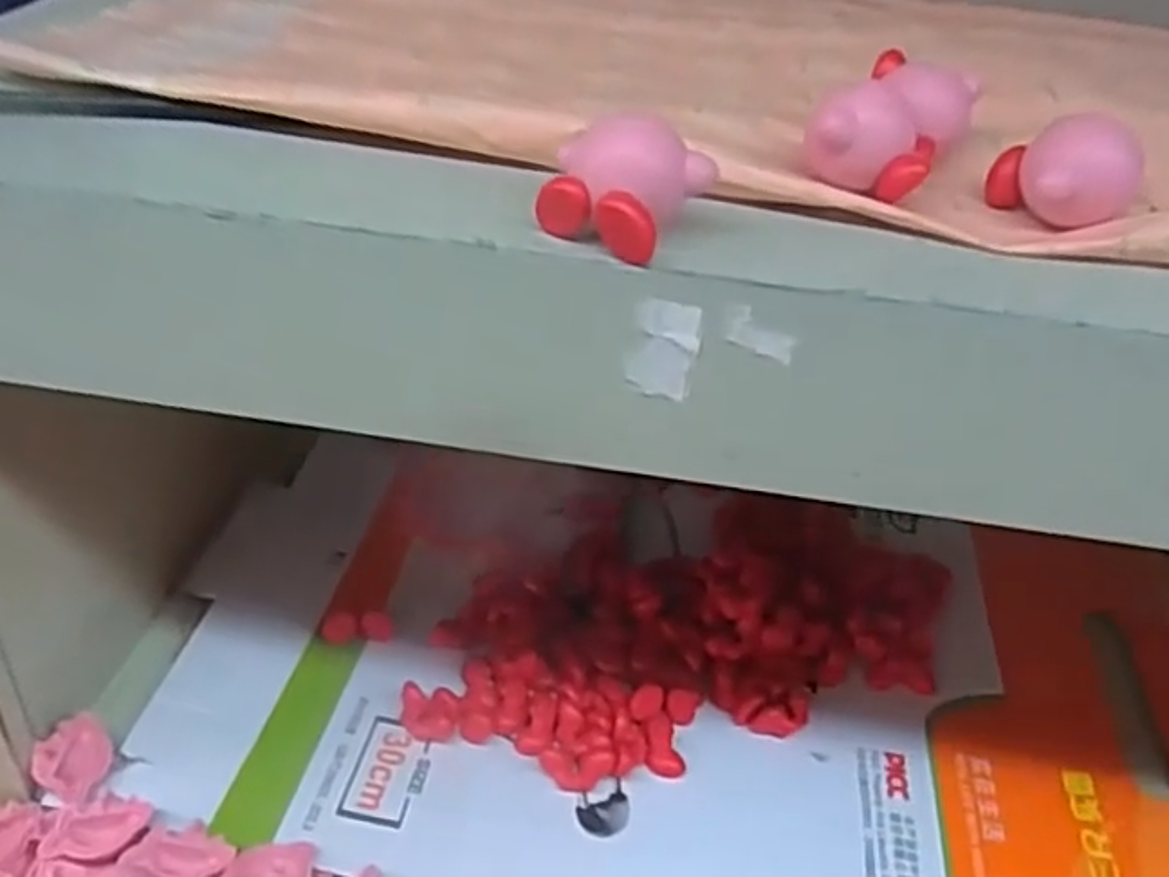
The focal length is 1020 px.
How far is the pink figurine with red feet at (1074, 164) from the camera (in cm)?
26.8
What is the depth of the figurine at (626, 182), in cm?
23.9
